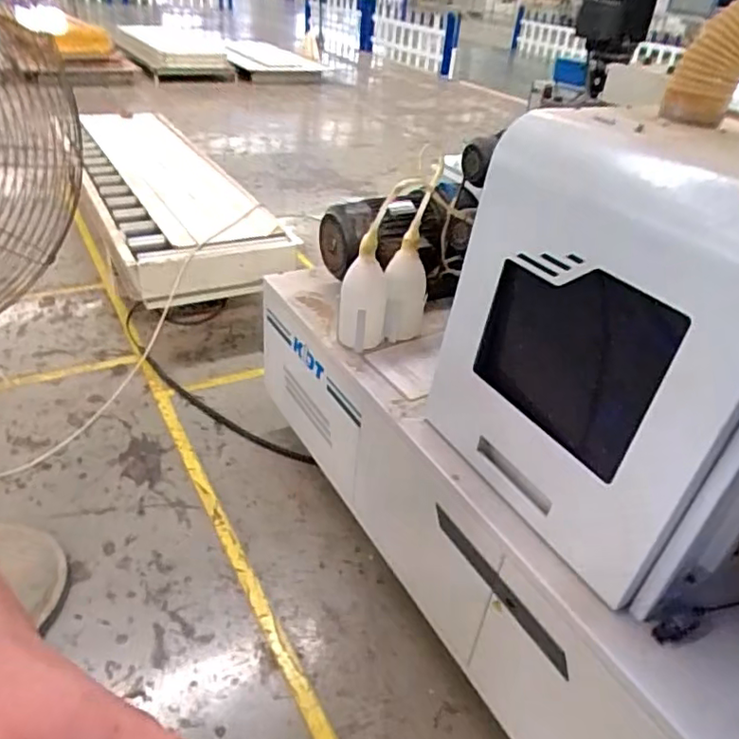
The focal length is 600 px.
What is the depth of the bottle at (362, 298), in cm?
145.3
